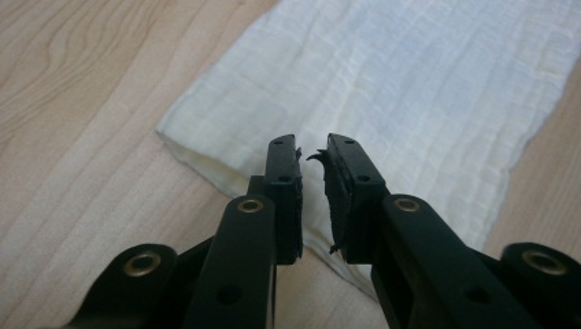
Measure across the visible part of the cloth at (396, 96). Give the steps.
Physical size: about 16.6 cm
Edges: (220, 58), (538, 127)
Size in pixels = sqrt((538 - 220)^2 + (127 - 58)^2) = 325 px
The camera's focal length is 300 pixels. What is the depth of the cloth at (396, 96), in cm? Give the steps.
Distance from the camera = focal length * physical size / size in pixels = 300 * 16.6 / 325 = 15.3 cm
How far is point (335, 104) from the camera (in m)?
0.14
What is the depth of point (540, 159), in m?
0.15
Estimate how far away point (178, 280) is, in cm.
6.0
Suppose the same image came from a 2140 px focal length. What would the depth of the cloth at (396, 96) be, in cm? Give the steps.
Distance from the camera = focal length * physical size / size in pixels = 2140 * 16.6 / 325 = 109.3 cm
